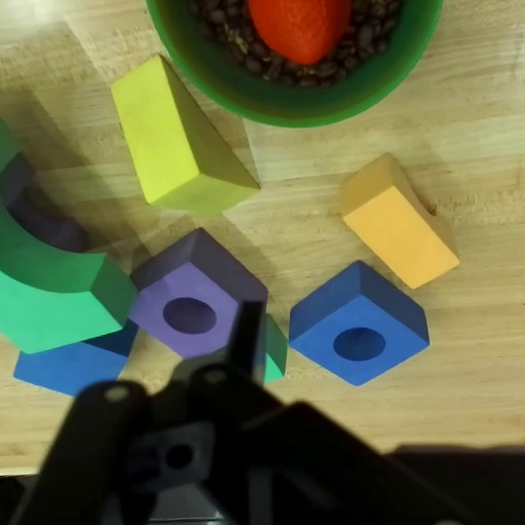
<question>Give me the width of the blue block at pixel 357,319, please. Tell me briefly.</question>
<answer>Roughly 8.4 centimeters.</answer>
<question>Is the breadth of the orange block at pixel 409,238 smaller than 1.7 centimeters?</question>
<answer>No</answer>
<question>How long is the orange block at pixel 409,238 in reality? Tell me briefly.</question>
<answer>8.2 centimeters.</answer>
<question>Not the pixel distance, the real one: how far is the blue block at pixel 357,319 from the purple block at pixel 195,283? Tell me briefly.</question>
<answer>They're about 11.3 centimeters apart.</answer>
